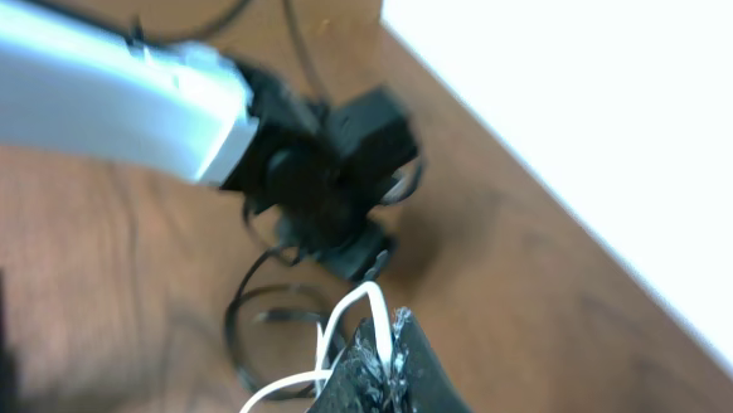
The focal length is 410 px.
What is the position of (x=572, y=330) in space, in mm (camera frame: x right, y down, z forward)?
(263, 158, 510)

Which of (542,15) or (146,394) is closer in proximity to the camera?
(146,394)

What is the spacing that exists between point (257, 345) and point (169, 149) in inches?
12.92

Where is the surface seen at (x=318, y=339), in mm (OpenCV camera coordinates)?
(-56, 156, 479)

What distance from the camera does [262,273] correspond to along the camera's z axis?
0.524m

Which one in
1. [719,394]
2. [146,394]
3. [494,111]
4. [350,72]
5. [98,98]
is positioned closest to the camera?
[98,98]

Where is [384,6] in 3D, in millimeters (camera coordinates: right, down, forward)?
(41, -441, 902)

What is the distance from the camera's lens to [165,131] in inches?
7.64

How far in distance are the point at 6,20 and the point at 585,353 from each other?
58.2 cm

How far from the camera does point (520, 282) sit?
54.7cm

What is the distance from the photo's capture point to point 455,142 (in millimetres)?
700

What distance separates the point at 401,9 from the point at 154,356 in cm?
76.6

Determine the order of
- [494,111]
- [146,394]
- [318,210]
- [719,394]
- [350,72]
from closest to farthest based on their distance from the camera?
[318,210] < [146,394] < [719,394] < [494,111] < [350,72]

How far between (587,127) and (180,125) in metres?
0.537

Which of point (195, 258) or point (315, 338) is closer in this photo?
point (315, 338)

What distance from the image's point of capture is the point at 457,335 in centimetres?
49.4

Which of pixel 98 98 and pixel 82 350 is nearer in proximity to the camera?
pixel 98 98

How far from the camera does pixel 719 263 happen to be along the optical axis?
455 mm

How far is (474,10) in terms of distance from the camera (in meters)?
0.674

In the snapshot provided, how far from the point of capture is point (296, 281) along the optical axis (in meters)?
0.522

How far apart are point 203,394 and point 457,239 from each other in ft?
1.212

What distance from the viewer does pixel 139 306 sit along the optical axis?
0.485 m

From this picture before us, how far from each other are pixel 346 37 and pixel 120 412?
2.475 ft
